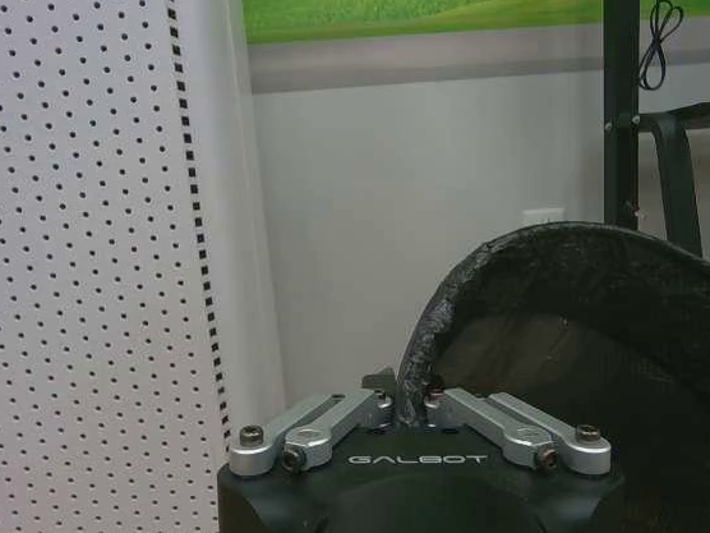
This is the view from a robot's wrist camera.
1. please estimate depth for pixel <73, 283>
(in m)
~0.415 meters
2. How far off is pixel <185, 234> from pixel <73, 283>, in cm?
~9.8 centimeters
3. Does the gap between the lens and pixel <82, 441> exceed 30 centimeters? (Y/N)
Y
